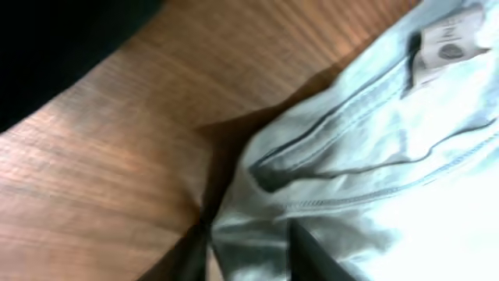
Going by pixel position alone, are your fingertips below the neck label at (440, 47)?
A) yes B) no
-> A) yes
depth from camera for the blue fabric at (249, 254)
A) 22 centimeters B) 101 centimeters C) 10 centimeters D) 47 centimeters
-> C) 10 centimeters
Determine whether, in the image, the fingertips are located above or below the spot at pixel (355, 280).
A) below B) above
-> B) above
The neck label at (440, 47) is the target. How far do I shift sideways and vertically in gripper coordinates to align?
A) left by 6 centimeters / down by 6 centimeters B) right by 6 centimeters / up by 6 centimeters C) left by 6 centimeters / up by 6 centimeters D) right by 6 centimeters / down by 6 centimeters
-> B) right by 6 centimeters / up by 6 centimeters
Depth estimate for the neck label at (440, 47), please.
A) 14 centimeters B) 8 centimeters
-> B) 8 centimeters
